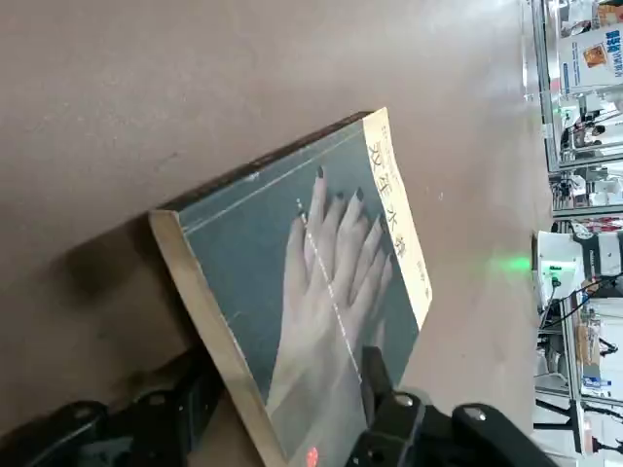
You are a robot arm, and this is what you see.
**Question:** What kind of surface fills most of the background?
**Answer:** A plain, smooth brownish surface

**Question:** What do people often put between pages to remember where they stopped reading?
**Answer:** A bookmark

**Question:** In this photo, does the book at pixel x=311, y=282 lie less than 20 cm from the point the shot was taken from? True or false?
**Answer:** true

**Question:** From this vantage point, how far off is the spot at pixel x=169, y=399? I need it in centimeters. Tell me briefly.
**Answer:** 10.6 cm from the camera.

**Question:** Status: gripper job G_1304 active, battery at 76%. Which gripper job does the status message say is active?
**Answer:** The active gripper job is G_1304.

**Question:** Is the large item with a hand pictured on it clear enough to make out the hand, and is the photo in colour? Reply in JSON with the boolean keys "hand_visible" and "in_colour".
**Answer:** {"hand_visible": true, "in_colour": true}

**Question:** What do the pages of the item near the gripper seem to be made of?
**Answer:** Paper

